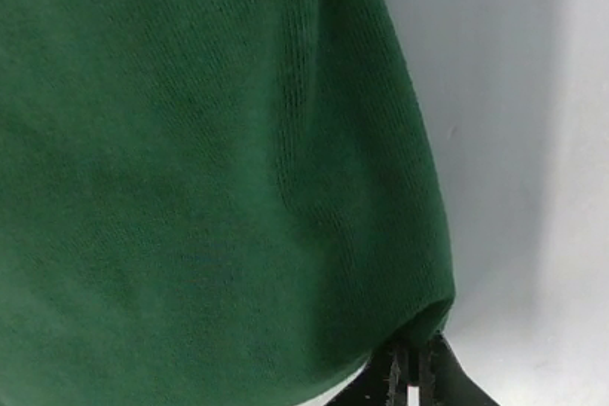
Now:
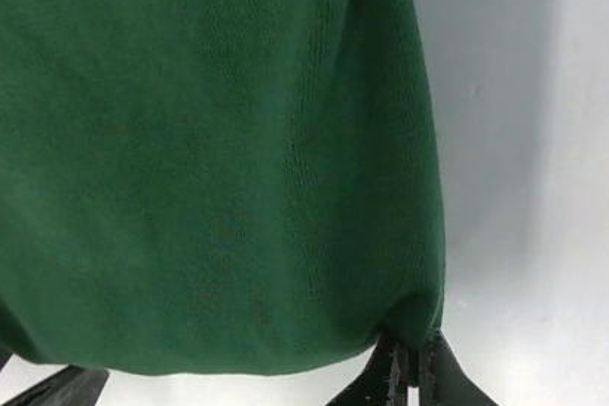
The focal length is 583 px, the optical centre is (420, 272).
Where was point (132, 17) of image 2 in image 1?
[76, 72]
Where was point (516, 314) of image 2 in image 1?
[508, 360]
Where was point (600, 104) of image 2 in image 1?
[589, 145]
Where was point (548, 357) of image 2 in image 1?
[544, 403]
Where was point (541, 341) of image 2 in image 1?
[536, 387]
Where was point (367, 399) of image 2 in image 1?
on the gripper
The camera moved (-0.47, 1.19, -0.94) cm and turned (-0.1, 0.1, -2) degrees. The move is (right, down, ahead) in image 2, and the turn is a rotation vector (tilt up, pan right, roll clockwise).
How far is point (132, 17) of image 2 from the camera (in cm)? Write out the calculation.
Match in image 1: (76, 72)
Lens distortion: small
Corrected for the turn = (76, 72) rotated by (0.1, -0.1, 2) degrees = (82, 59)
Parallax in x = 82 - 132 = -50 px
Pixels from centre = 82 - 420 = -338 px
Depth = (focal length × move right - pixels from centre × move ahead) / parallax = (583 × (-0.47) - (-338) × (-0.94)) / (-50) = (-274.01 - 317.72) / (-50) = -591.73 / (-50) = 11.8 cm
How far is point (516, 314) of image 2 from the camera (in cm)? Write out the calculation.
Match in image 1: (508, 360)
Lens distortion: small
Corrected for the turn = (508, 360) rotated by (0.1, -0.1, 2) degrees = (504, 362)
Parallax in y = 362 - 314 = 48 px
Pixels from centre = 362 - 272 = 90 px
Depth = (focal length × move down - pixels from centre × move ahead) / parallax = (583 × 1.19 - 90 × (-0.94)) / 48 = (693.77 - (-84.6)) / 48 = 778.37 / 48 = 16.2 cm
